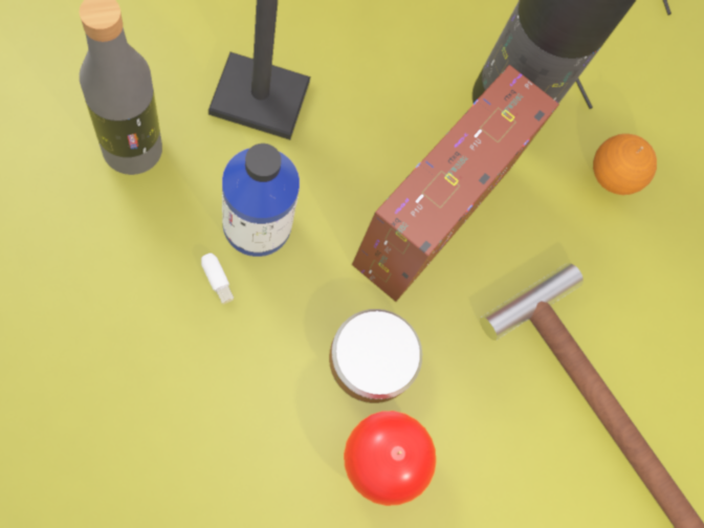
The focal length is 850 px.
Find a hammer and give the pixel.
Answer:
(590, 385)

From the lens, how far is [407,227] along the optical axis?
0.71m

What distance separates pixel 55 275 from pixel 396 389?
0.34m

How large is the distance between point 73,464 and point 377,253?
33.0cm

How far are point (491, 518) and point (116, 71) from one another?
51.5cm

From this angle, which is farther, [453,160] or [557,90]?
[557,90]

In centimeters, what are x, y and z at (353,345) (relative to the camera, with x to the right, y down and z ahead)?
(0.1, 7.5, 78.2)

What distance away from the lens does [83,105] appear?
0.86m

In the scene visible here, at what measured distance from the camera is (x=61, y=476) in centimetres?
74.4

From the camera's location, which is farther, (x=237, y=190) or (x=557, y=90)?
(x=557, y=90)

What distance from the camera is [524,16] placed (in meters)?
0.76

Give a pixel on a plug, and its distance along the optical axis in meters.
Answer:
[217, 278], 0.807 meters

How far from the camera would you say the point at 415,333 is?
796mm

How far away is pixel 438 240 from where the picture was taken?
0.71m

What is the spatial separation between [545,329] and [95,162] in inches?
18.60

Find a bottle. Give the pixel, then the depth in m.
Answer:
(118, 91), 0.699 m

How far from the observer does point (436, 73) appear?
926 mm

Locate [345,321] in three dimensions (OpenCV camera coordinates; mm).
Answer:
(-7, 56, 825)

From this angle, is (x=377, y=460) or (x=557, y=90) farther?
(x=557, y=90)

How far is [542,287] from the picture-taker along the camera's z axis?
0.84 meters
